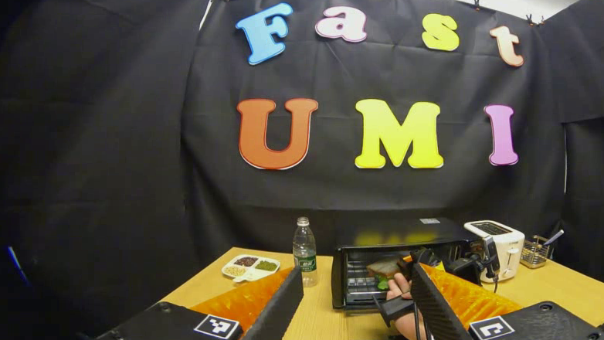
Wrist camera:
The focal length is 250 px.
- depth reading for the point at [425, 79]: 820 mm
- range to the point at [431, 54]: 810 mm
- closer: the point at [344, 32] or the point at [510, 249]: The point at [510, 249]
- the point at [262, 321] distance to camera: 86 mm
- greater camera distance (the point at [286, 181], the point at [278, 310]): The point at [286, 181]
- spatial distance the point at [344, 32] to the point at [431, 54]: 382 mm
